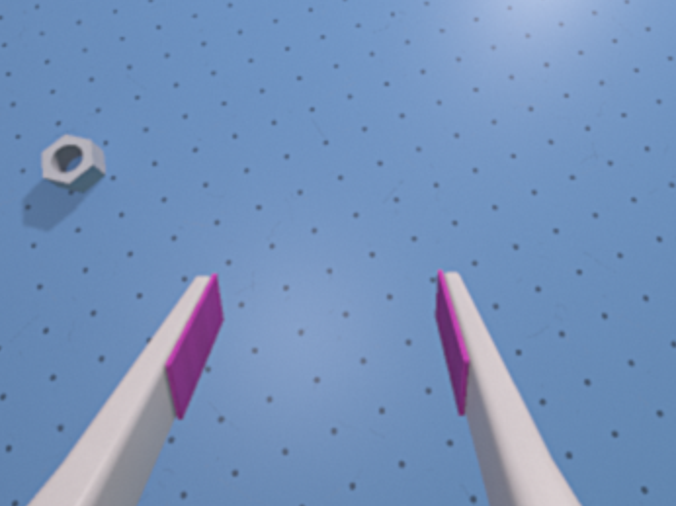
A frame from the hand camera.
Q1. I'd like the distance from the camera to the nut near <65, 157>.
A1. about 26.4 cm

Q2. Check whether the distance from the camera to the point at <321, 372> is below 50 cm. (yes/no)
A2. yes

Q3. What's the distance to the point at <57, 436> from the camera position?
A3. about 23.2 cm

